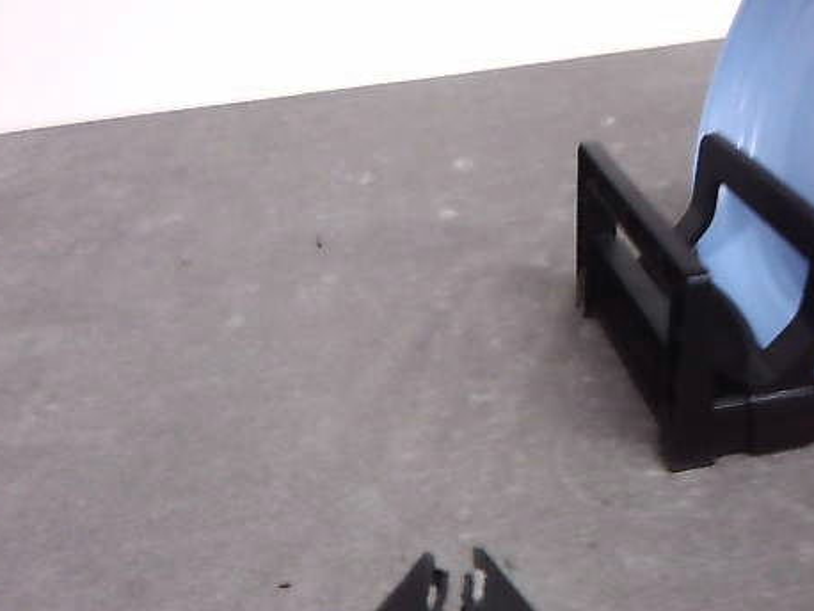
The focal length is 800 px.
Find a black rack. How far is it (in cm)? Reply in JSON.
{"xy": [724, 393], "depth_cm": 28.6}
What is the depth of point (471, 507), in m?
0.284
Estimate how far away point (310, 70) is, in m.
0.673
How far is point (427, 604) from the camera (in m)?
0.104
